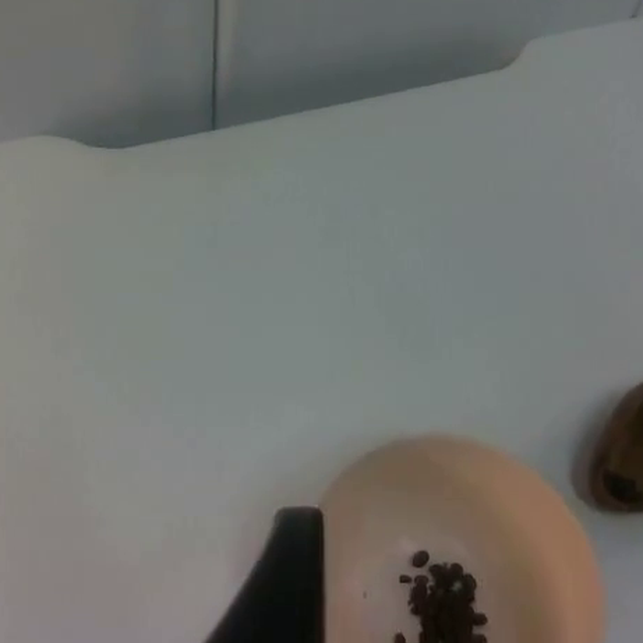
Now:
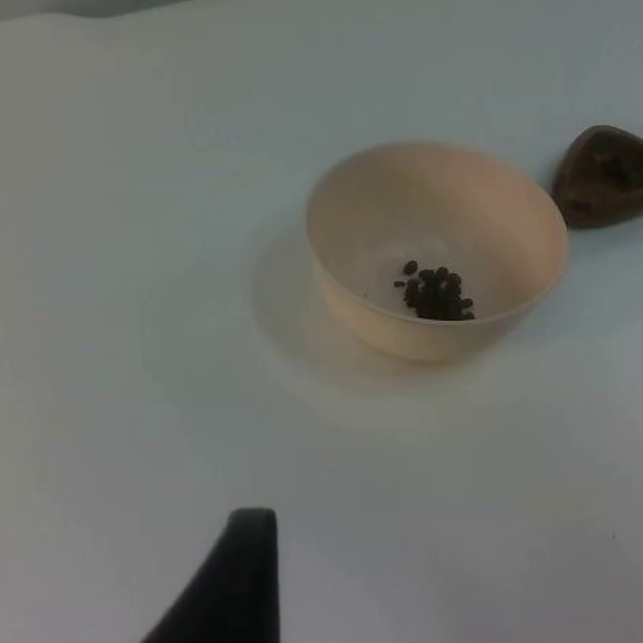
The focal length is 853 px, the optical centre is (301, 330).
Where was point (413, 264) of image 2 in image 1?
[424, 555]
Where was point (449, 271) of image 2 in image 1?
[464, 570]
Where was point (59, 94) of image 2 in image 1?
[53, 256]
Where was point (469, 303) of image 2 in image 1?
[482, 620]
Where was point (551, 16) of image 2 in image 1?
[620, 185]
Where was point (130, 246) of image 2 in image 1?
[108, 491]
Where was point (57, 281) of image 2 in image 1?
[20, 538]
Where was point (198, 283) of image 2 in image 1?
[179, 555]
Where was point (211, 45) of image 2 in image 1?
[231, 196]
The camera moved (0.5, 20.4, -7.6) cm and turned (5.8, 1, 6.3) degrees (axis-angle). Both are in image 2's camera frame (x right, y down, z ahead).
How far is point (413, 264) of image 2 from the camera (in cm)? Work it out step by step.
Match in image 1: (424, 555)
Lens distortion: small
Without the rotation = (424, 555) rotated by (-5.8, -1, -6.3) degrees = (442, 635)
Shift in y = 635 - 264 = 371 px
Pixels from centre = 635 - 330 = 305 px
Depth = (focal length * move down - pixels from centre * move ahead) / shift = (853 * 20.4 - 305 * (-7.6)) / 371 = (17401.2 - (-2318)) / 371 = 19719.2 / 371 = 53.2 cm
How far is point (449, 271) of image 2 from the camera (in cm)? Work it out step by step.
Match in image 1: (464, 570)
Lens distortion: small
Without the rotation = (464, 570) rotated by (-5.8, -1, -6.3) degrees = (485, 646)
Shift in y = 646 - 271 = 375 px
Pixels from centre = 646 - 330 = 316 px
Depth = (focal length * move down - pixels from centre * move ahead) / shift = (853 * 20.4 - 316 * (-7.6)) / 375 = (17401.2 - (-2401.6)) / 375 = 19802.8 / 375 = 52.8 cm
